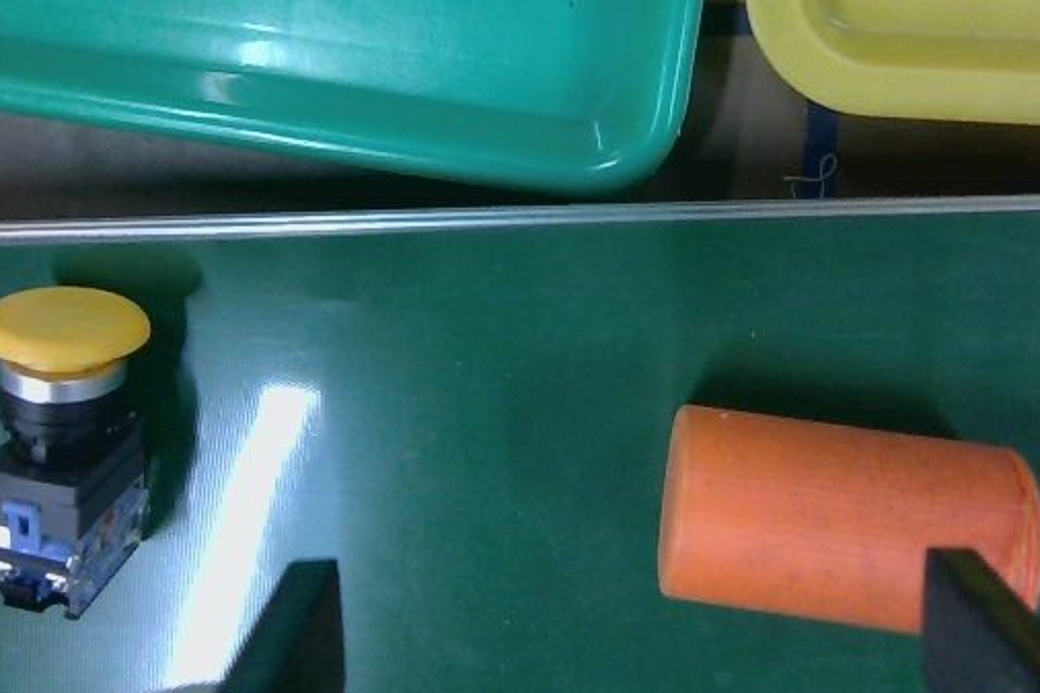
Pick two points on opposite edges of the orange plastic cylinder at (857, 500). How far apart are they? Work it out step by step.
Physical size ≈ 4.5 cm
Endpoints: (842, 623), (867, 431)
Apparent size = √((867 - 842)² + (623 - 431)²) = 194 px
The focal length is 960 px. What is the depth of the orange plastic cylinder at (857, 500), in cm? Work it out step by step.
Distance from the camera = focal length × physical size / apparent size = 960 × 4.5 / 194 = 22.3 cm
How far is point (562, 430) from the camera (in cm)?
24.8
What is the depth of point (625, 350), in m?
0.24
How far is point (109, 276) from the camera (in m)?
0.25
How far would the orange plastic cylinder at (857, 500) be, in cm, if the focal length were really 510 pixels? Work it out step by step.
Distance from the camera = focal length × physical size / apparent size = 510 × 4.5 / 194 = 11.8 cm
